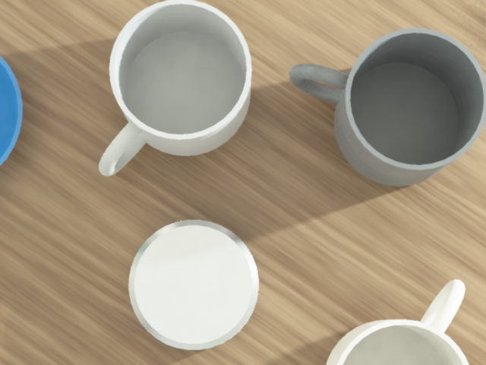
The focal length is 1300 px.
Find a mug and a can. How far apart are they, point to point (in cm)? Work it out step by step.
Mug: at (178, 81), depth ≈ 89.1 cm
Can: at (194, 284), depth ≈ 84.5 cm
Gap across the image ≈ 13.6 cm
Depth gap = 89.1 − 84.5 = 4.6 cm
Total distance = √(gap across the image² + depth gap²) = √(13.6² + 4.6²) = 14.4 cm
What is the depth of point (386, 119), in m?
0.888
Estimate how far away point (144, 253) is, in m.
0.847
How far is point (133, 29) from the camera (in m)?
0.827
